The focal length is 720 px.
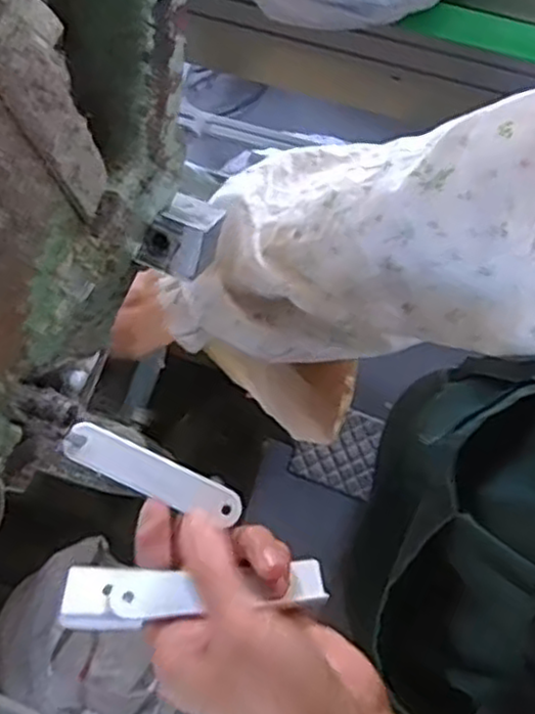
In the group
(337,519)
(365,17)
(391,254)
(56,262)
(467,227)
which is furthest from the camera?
(337,519)

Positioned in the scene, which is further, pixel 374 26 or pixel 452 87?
pixel 452 87

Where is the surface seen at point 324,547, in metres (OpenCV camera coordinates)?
(0.099, 0.300, 1.255)

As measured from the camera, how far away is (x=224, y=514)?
1.211 feet

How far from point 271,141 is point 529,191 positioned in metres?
1.154

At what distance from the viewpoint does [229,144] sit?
1414 millimetres

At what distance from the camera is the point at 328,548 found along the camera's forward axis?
4.113 ft

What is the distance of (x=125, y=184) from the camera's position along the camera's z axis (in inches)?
8.18

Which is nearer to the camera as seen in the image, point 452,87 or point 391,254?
point 391,254

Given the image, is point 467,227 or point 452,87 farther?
point 452,87

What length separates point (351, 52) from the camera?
700mm

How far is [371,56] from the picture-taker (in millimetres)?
699

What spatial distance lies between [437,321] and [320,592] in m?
0.151

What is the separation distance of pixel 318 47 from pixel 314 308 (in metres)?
0.415

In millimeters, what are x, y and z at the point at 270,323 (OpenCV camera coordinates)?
(3, -22, 437)

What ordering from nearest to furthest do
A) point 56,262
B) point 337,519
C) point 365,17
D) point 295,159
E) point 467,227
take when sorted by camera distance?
1. point 56,262
2. point 467,227
3. point 295,159
4. point 365,17
5. point 337,519

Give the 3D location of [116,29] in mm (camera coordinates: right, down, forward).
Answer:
(-39, -84, 178)

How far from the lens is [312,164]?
17.04 inches

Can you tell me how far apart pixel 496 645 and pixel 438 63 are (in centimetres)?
51.7

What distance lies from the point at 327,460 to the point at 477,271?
37.19 inches

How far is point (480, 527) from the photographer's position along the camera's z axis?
44.4 cm

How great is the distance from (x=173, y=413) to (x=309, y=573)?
34.57 inches

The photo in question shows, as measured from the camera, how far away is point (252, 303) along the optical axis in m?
0.433
